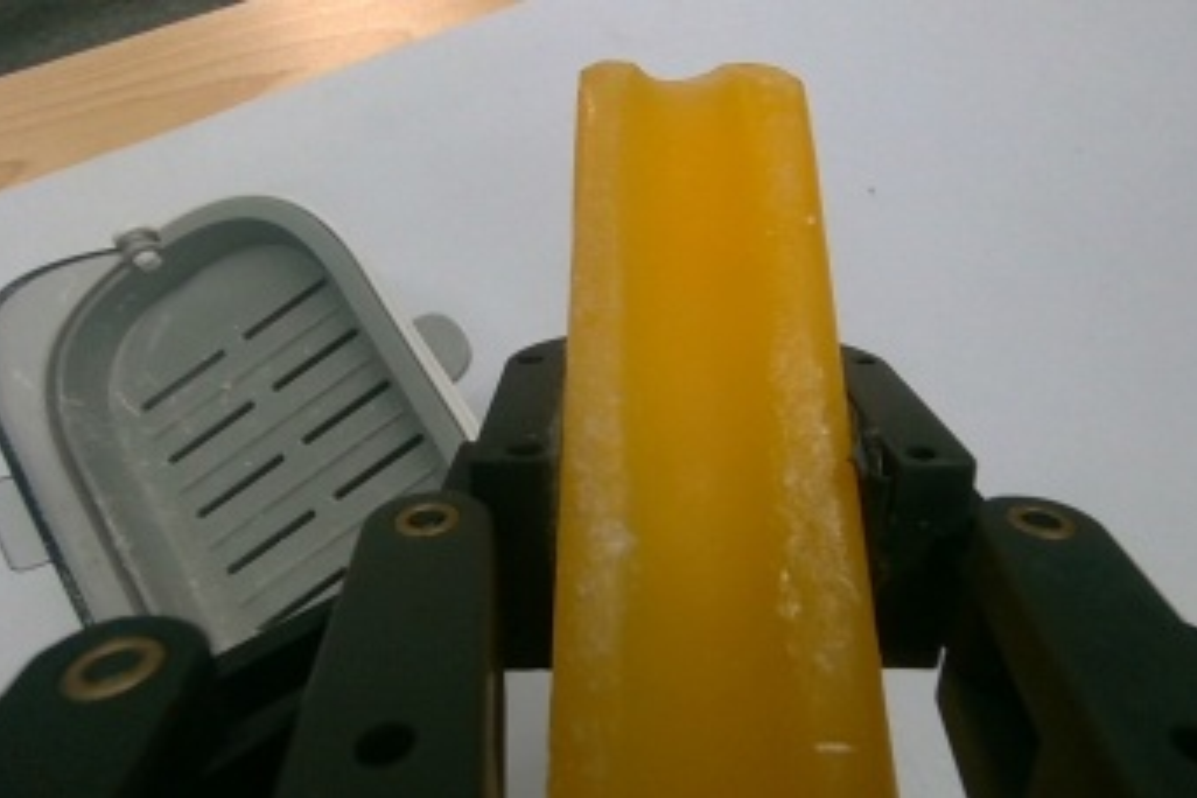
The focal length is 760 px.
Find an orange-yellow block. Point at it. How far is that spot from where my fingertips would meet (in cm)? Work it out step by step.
Where the fingertips would meet: at (674, 387), depth ≈ 10.8 cm
Orange-yellow block: at (719, 726), depth ≈ 7.0 cm
Ahead = object depth - fingertip depth = 7.0 - 10.8 = -3.8 cm
Right of the fingertips ≈ 0.3 cm
Down from the fingertips ≈ 3.3 cm
Distance = √(ahead² + right² + down²) = √((-3.8)² + 0.3² + 3.3²) = 5.0 cm
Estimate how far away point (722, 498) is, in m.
0.079
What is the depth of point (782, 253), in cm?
9.2
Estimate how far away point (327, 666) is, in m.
0.058
